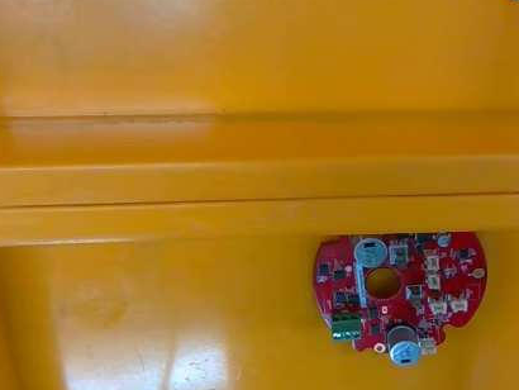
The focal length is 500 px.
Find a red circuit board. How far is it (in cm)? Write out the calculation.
Position in the image: (432, 286)
Endpoints: (315, 295), (484, 289)
Apparent size = sqrt((484 - 315)**2 + (295 - 289)**2) = 169 px
Physical size ~ 9.0 cm
Depth = focal length * physical size / apparent size = 500 * 9.0 / 169 = 26.6 cm
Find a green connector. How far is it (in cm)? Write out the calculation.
Position in the image: (341, 326)
Endpoints: (332, 326), (360, 326)
Apparent size = 360 - 332 = 28 px
Physical size ~ 1.5 cm
Depth = focal length * physical size / apparent size = 500 * 1.5 / 28 = 26.8 cm
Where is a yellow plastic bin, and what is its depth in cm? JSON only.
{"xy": [185, 67], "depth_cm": 22.5}
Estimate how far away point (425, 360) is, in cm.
29.5
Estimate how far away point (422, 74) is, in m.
0.235
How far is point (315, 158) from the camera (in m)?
0.182
